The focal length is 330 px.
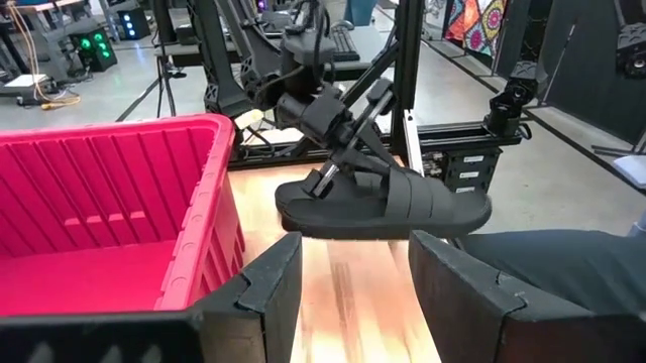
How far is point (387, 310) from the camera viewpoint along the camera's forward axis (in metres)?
0.418

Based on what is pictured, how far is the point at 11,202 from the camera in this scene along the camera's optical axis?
0.450 metres

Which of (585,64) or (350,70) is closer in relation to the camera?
(350,70)

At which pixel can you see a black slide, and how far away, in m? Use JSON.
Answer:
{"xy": [393, 206], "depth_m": 0.385}

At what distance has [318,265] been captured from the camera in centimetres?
48.2

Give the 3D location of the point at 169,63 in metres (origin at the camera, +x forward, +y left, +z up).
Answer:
(1.084, 0.524, 0.408)

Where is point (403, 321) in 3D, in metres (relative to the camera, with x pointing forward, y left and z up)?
(0.405, -0.096, -0.170)

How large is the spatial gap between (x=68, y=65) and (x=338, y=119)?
5056 mm

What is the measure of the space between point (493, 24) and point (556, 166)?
1854 millimetres

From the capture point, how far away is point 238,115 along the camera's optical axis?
0.635m

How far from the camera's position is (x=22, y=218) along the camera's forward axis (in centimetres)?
46.7

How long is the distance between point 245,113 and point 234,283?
1.985 ft

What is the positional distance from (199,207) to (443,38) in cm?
503.0

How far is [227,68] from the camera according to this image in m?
0.604

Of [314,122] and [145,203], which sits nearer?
[314,122]

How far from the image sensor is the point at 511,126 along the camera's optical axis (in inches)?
28.10

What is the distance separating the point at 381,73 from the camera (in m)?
0.617

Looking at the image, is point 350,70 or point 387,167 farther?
point 350,70
